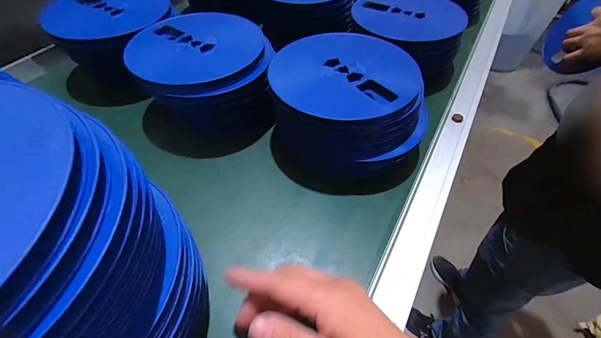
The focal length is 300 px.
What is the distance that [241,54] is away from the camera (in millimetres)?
375

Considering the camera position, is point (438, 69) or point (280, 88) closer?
point (280, 88)

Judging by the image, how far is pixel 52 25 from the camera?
0.409 meters

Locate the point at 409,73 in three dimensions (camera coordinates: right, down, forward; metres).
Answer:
(0.125, -0.110, 0.343)

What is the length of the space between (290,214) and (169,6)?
37.9 centimetres

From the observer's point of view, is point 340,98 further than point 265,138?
No

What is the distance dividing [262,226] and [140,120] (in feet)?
0.810

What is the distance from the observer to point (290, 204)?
0.342 meters

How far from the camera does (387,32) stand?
0.460 meters

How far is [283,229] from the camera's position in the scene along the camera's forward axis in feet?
1.062

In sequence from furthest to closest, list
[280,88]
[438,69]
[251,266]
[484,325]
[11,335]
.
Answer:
[484,325]
[438,69]
[280,88]
[251,266]
[11,335]

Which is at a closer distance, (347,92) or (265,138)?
(347,92)

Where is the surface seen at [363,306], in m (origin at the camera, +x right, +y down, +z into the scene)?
(0.039, 0.084, 0.183)

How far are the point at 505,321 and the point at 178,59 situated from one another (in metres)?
1.420

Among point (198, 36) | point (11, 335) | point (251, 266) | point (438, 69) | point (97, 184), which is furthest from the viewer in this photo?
point (438, 69)

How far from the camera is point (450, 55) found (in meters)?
0.478

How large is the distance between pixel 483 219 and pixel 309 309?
161.3 cm

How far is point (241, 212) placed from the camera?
1.112 ft

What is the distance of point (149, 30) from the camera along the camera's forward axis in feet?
1.354

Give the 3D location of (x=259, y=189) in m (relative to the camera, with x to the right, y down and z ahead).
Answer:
(-0.049, 0.024, 0.359)

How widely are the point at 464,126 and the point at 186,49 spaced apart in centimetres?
39.3

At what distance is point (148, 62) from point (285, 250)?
0.278 meters

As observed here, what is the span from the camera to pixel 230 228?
0.324m
